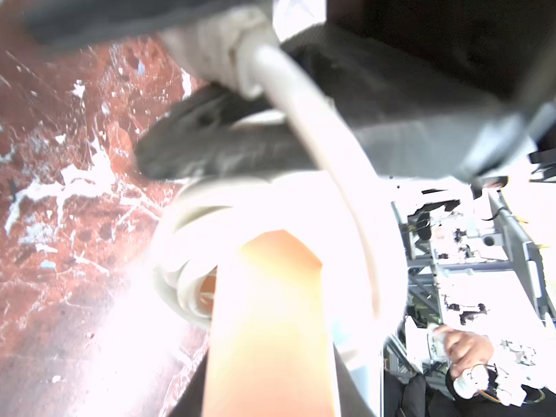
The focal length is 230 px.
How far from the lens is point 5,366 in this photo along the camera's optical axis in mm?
151

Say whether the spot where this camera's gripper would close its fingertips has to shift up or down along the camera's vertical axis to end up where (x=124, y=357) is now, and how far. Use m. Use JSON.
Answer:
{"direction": "down", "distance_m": 0.073}

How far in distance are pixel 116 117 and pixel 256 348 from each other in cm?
26.9

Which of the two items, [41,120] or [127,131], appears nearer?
[41,120]

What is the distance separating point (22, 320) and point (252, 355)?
207mm

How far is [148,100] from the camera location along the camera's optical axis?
0.880 feet

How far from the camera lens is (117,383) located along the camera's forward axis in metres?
0.196

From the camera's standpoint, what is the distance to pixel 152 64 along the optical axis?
0.280 m

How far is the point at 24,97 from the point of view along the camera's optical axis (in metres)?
0.182

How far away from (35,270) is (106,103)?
154mm

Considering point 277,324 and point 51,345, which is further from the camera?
point 51,345

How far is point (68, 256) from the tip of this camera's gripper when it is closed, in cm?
19.1

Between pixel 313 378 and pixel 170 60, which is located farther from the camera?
pixel 170 60

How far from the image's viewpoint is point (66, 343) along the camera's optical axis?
176mm

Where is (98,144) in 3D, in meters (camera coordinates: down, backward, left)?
(-0.057, -0.218, 0.171)

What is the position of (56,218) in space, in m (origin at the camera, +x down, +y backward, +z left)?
(0.007, -0.184, 0.178)

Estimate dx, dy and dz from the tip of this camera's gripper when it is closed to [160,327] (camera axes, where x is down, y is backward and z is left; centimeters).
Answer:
(6.2, -13.7, 11.6)

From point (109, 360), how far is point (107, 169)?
159 mm

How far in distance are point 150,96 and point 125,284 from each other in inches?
7.80

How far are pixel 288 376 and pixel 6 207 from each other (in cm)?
22.9

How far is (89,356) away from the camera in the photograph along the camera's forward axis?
185 millimetres

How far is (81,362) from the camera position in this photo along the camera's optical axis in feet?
0.592

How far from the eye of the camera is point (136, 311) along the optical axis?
21.8cm

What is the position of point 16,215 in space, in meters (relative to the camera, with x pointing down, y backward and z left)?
(0.005, -0.167, 0.192)

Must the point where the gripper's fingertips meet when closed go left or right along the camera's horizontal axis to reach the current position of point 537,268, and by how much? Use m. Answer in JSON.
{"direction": "right", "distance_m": 0.558}

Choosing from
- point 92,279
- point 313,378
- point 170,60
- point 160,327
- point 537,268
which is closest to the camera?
point 313,378

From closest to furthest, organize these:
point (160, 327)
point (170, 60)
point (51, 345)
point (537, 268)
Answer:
point (51, 345) < point (160, 327) < point (170, 60) < point (537, 268)
